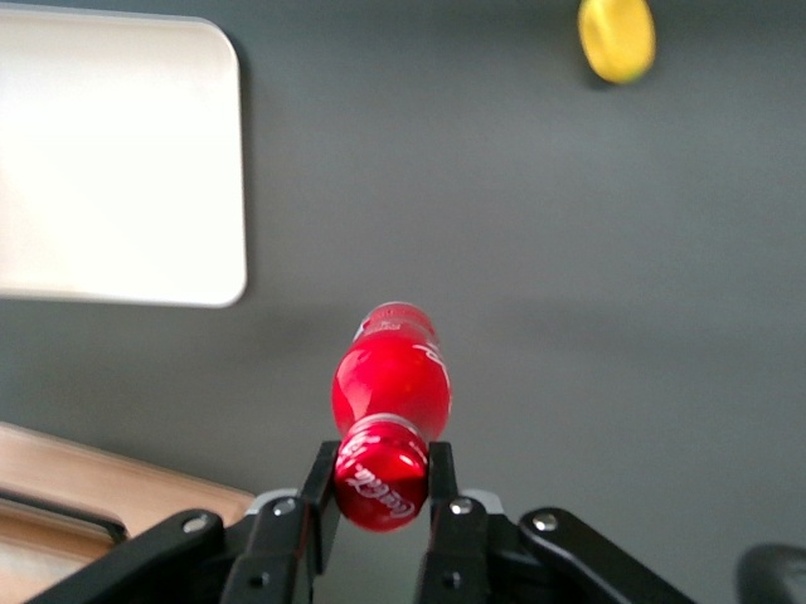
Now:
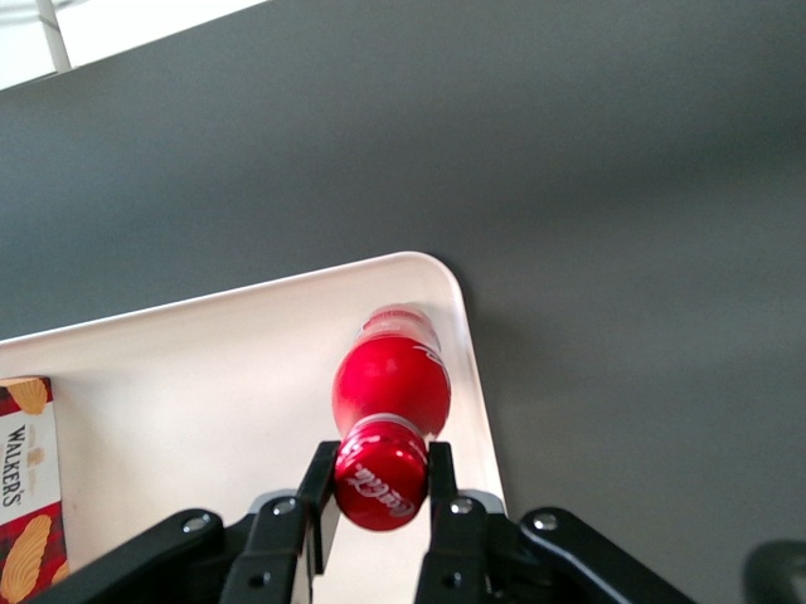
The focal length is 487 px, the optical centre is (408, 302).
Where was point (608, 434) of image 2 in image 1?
[320, 192]
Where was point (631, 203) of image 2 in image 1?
[370, 37]
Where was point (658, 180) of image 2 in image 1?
[391, 26]
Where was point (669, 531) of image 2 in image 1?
[344, 262]
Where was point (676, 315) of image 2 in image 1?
[380, 124]
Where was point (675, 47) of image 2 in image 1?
out of view
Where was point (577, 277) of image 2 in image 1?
[322, 80]
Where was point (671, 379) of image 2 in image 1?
[367, 166]
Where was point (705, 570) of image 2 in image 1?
[360, 290]
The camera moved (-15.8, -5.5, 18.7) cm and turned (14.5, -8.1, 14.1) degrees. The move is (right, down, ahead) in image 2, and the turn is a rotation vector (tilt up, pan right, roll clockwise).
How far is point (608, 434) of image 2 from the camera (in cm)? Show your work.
Same point in image 1: (320, 192)
Lens distortion: small
Without the rotation = (320, 192) rotated by (-14.5, 8.1, -14.1) degrees = (382, 332)
Shift in x = 382 - 608 = -226 px
Pixels from centre = 382 - 408 = -26 px
Depth = (focal length * move right - pixels from centre * move ahead) / shift = (487 * (-15.8) - (-26) * 18.7) / (-226) = (-7694.6 - (-486.2)) / (-226) = -7208.4 / (-226) = 31.9 cm
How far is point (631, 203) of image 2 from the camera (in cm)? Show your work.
Same point in image 1: (370, 37)
Lens distortion: small
Without the rotation = (370, 37) rotated by (-14.5, 8.1, -14.1) degrees = (396, 188)
Shift in x = 396 - 631 = -235 px
Pixels from centre = 396 - 408 = -12 px
Depth = (focal length * move right - pixels from centre * move ahead) / shift = (487 * (-15.8) - (-12) * 18.7) / (-235) = (-7694.6 - (-224.4)) / (-235) = -7470.2 / (-235) = 31.8 cm
